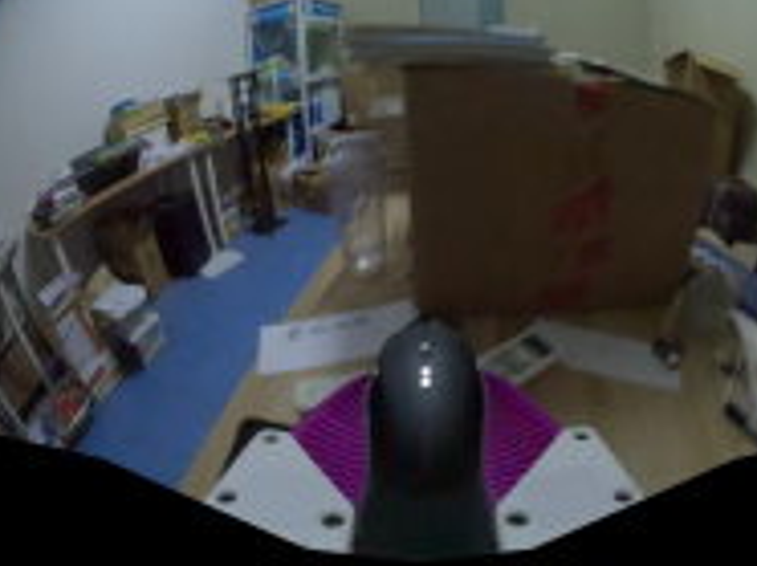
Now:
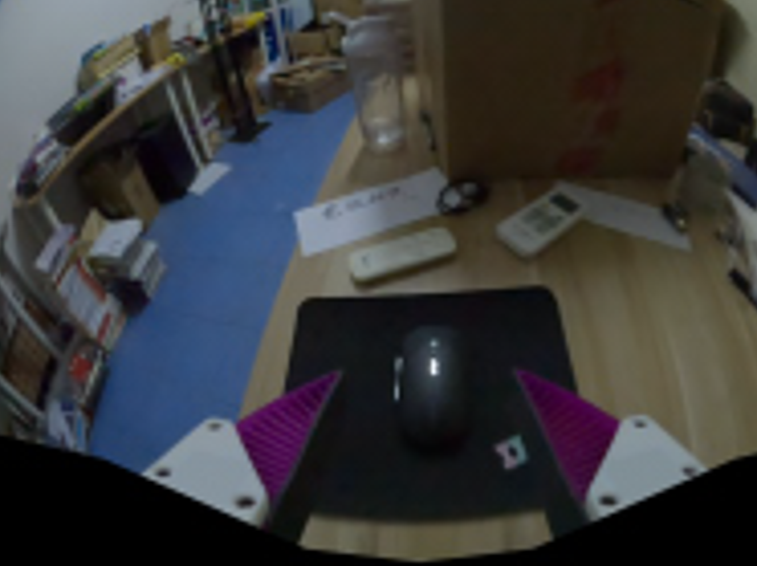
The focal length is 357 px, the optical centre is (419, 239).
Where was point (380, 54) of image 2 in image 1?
[354, 177]
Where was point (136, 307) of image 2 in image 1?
[131, 369]
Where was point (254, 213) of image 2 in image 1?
[258, 308]
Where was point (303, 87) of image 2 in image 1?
[323, 189]
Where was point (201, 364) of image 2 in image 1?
[184, 440]
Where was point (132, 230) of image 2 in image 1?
[137, 296]
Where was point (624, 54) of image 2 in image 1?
[613, 174]
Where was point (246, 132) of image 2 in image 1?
[264, 225]
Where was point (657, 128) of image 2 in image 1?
[653, 253]
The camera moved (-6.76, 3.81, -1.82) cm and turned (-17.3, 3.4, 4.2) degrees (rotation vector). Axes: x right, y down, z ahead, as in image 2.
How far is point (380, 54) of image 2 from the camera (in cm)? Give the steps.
In image 1: (354, 177)
Lens distortion: too large to triangulate
Depth ≈ 44.2 cm
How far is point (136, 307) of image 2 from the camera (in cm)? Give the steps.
In image 1: (131, 369)
Lens distortion: too large to triangulate
Depth ≈ 119.7 cm
